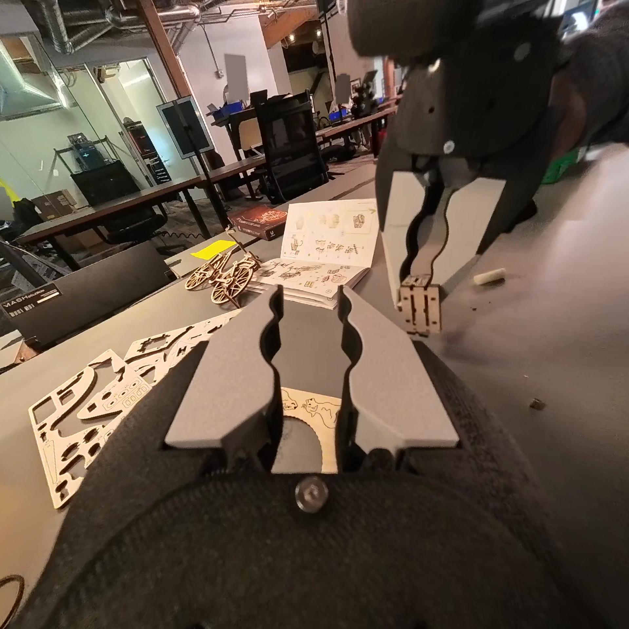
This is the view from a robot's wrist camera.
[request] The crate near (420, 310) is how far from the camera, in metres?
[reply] 0.19 metres
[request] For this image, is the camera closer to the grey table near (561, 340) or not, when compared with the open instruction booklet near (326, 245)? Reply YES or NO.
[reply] YES
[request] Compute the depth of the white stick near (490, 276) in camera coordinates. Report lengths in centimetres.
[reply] 25 centimetres
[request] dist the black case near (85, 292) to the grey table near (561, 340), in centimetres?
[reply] 67 centimetres
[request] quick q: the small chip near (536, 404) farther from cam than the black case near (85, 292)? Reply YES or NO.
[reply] NO
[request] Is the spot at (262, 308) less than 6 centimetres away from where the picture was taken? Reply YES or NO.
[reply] NO
